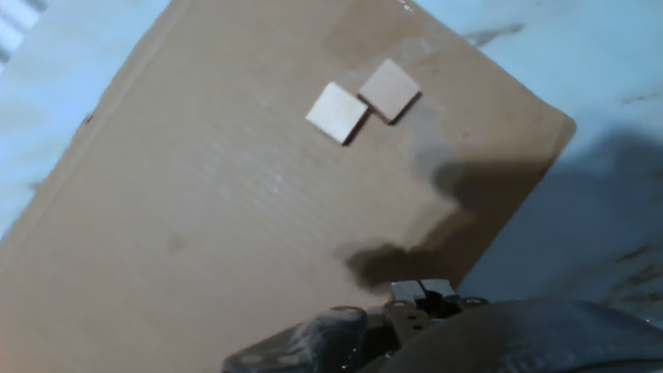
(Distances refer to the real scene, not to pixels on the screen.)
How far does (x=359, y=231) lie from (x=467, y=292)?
0.301ft

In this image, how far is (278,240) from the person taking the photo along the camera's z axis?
1.121ft

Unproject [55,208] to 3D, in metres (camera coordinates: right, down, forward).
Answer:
(-0.205, 0.014, 0.342)

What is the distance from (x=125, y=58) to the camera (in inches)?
13.44

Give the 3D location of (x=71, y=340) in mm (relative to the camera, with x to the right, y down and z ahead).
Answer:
(-195, 111, 346)

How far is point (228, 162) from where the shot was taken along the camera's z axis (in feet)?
1.115

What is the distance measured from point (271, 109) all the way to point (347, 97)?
0.062 metres

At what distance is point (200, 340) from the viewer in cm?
34.5

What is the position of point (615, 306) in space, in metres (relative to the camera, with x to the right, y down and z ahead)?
(0.205, 0.086, 0.347)

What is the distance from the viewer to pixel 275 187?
340 millimetres

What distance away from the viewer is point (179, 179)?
13.41 inches

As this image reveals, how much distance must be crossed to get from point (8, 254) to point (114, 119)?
0.126 m

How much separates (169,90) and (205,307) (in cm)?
15.9

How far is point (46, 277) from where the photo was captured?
1.128 ft

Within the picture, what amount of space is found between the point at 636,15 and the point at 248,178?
305mm

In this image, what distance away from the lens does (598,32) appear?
1.112 feet

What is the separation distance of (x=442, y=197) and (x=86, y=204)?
0.848 ft

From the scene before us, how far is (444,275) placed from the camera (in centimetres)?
34.2
